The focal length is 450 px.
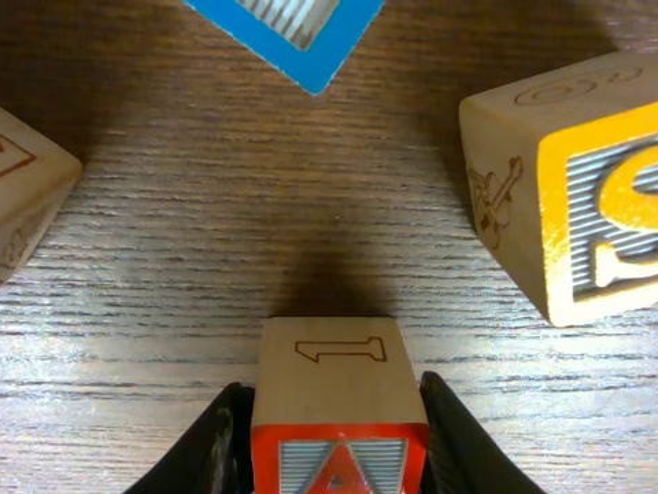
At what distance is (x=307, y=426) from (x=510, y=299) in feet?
0.18

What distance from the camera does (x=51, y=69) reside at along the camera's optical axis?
7.5cm

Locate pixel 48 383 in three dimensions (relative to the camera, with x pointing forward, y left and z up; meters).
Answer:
(0.105, 0.067, -0.033)

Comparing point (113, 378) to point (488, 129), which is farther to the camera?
point (113, 378)

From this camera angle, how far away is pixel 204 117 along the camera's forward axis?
0.261 ft

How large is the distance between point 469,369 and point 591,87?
0.07 meters

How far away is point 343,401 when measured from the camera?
2.97 inches

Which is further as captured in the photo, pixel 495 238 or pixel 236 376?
pixel 236 376

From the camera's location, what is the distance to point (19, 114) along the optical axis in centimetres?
7.8

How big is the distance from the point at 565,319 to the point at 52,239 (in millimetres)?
94

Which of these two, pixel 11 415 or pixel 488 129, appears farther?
pixel 11 415

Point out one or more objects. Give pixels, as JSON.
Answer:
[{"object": "blue cube", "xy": [281, 21]}]

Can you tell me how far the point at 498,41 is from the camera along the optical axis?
7.6 cm

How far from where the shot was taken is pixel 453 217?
0.09m

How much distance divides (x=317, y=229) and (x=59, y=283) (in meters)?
0.06

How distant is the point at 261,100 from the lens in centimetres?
7.9

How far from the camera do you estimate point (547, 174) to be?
0.06 m

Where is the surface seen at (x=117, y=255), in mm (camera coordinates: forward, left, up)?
(91, 44, -2)
